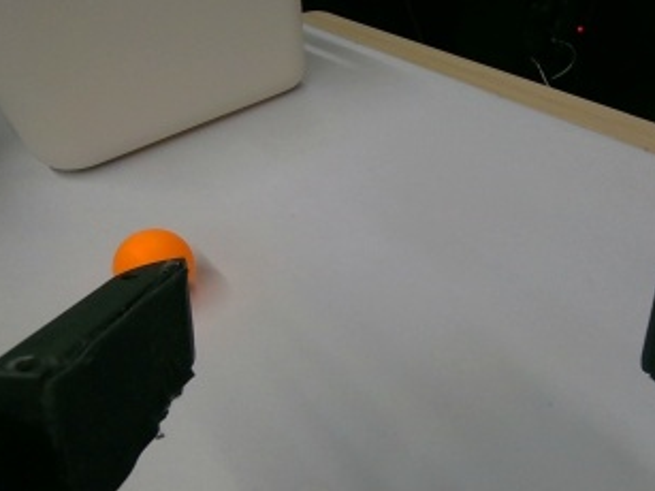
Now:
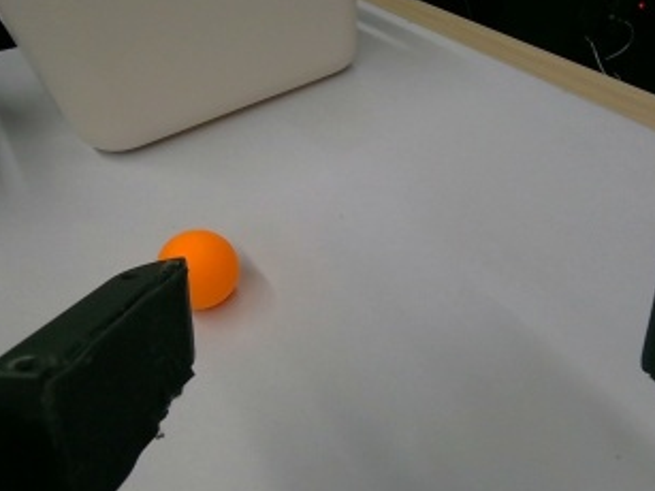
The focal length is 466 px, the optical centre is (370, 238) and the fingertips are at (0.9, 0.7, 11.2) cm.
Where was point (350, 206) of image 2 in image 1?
[304, 207]
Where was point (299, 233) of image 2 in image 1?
[255, 234]
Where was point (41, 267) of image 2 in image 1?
[0, 279]
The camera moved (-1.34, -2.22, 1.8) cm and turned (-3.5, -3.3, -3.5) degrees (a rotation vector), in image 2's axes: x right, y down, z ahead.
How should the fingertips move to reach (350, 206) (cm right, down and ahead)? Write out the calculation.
Match in image 1: (304, 207)
Lens distortion: small
Without the rotation = (304, 207) rotated by (3.5, 3.3, 3.5) degrees = (334, 175)
Shift in y = 175 - 206 = -31 px
Pixels from centre = 175 - 238 = -63 px
Depth = (focal length × move down - pixels from centre × move ahead) / shift = (466 × (-2.22) - (-63) × 1.8) / (-31) = (-1034.52 - (-113.4)) / (-31) = -921.12 / (-31) = 29.7 cm
Right of the camera = (x - centre x) × depth / focal length = (350 - 370) × 29.7 / 466 = -1.3 cm
Down from the camera = (y - centre y) × depth / focal length = (206 - 238) × 29.7 / 466 = -2.0 cm
From the fingertips = (right, down, depth) - fingertips = (-1.3, -2.0, 29.7) - (0.9, 0.7, 11.2) = (-2.2, -2.7, 18.5) cm
Between the fingers? no
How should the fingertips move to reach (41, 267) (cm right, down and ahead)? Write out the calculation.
Match in image 1: (0, 279)
Lens distortion: small
Without the rotation = (0, 279) rotated by (3.5, 3.3, 3.5) degrees = (42, 228)
Shift in y = 228 - 267 = -39 px
Pixels from centre = 228 - 238 = -10 px
Depth = (focal length × move down - pixels from centre × move ahead) / shift = (466 × (-2.22) - (-10) × 1.8) / (-39) = (-1034.52 - (-18)) / (-39) = -1016.52 / (-39) = 26.1 cm
Right of the camera ≈ -18.6 cm
Down from the camera ≈ 1.6 cm
From the fingertips = (right, down, depth) - fingertips = (-18.6, 1.6, 26.1) - (0.9, 0.7, 11.2) = (-19.5, 0.9, 14.9) cm
Between the fingers? no
